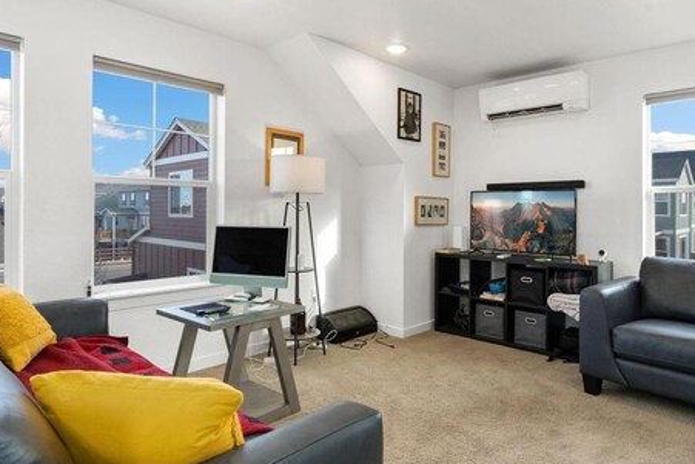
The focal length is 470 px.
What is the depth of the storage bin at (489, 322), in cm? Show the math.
Opposite edges: (489, 304), (489, 340)
True span ≈ 31.8 cm
Span in pixels = 340 − 304 = 36 px
Distance from the camera = focal length × true span / span in pixels = 470 × 31.8 / 36 = 415.2 cm
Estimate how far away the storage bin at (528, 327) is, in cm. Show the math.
Opposite edges: (530, 311), (530, 348)
True span ≈ 30.8 cm
Span in pixels = 348 − 311 = 37 px
Distance from the camera = focal length × true span / span in pixels = 470 × 30.8 / 37 = 391.2 cm
